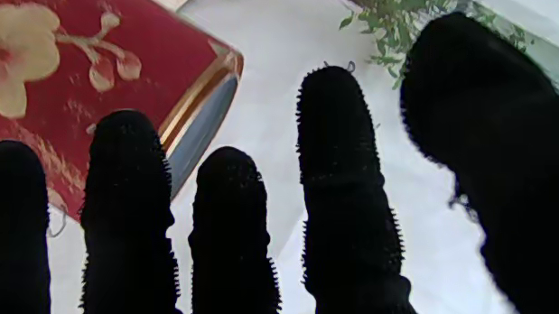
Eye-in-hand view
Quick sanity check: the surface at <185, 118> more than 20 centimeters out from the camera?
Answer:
No.
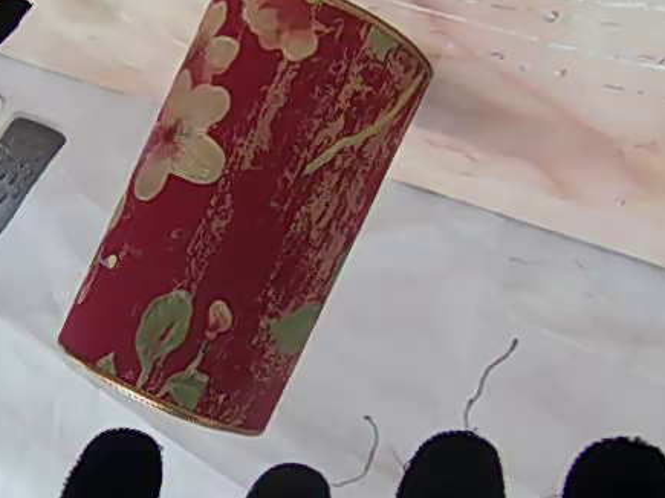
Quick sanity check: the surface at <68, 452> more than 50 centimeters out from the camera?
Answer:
Yes.
